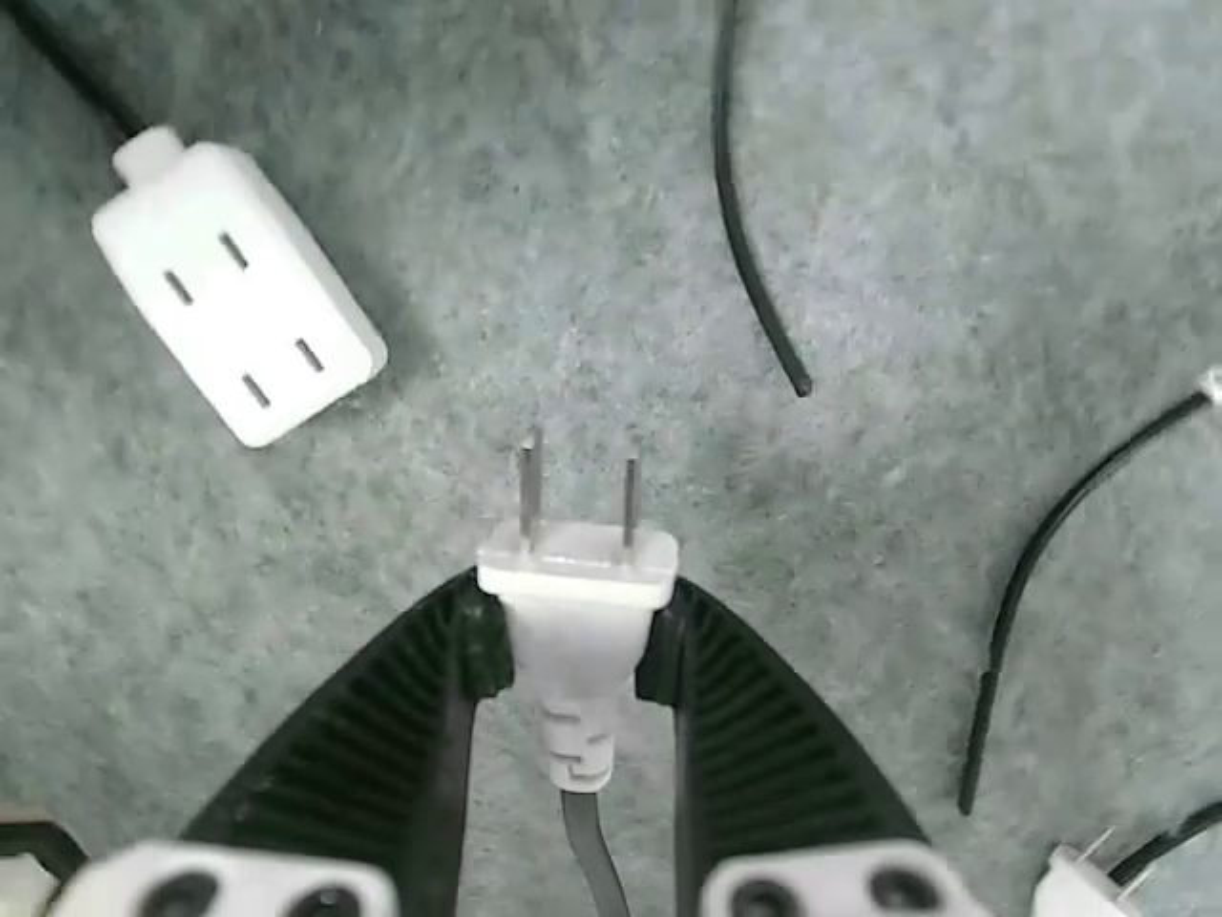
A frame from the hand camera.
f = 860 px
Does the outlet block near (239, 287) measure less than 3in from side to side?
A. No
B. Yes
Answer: B.
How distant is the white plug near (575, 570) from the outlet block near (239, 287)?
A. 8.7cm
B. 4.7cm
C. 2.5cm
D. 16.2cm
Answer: A.
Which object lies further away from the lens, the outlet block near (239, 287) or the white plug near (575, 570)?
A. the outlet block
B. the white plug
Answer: A.
